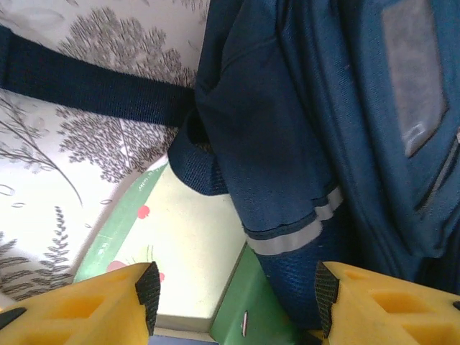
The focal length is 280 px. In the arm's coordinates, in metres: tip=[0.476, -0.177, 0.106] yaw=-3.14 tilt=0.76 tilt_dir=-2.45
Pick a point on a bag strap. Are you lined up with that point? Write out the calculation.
Bag strap: pixel (93, 90)
Spot straight below the gripper: (152, 233)
Gap right in the picture ~ -0.031 m
Gap up in the picture ~ 0.078 m
Picture right, in the arm's axes = (cos(yaw), sin(yaw)) = (cos(-3.14), sin(-3.14)) = (-1.000, -0.002)
Picture up, in the arm's axes = (-sin(yaw), cos(yaw)) = (0.002, -1.000)
Move = gap right * picture right + gap up * picture up = -0.031 * (-1.000, -0.002) + 0.078 * (0.002, -1.000) = (0.031, -0.078) m
Target = tip + move = (0.476, -0.177) + (0.031, -0.078) = (0.507, -0.255) m
Distance to move = sqrt(0.031**2 + (-0.078)**2) = 0.084 m
Lined up (within 0.02 m)? 0.084 >= 0.02, so no
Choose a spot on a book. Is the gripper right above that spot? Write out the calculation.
Book: pixel (194, 251)
Spot straight below the gripper: (152, 233)
Gap right in the picture ~ 0.027 m
Gap up in the picture ~ -0.015 m
Picture right, in the arm's axes = (cos(yaw), sin(yaw)) = (cos(-3.14), sin(-3.14)) = (-1.000, -0.002)
Picture up, in the arm's axes = (-sin(yaw), cos(yaw)) = (0.002, -1.000)
Move = gap right * picture right + gap up * picture up = 0.027 * (-1.000, -0.002) + (-0.015) * (0.002, -1.000) = (-0.027, 0.015) m
Target = tip + move = (0.476, -0.177) + (-0.027, 0.015) = (0.449, -0.162) m
Distance to move = sqrt((-0.027)**2 + 0.015**2) = 0.031 m
Lined up (within 0.02 m)? 0.031 >= 0.02, so no
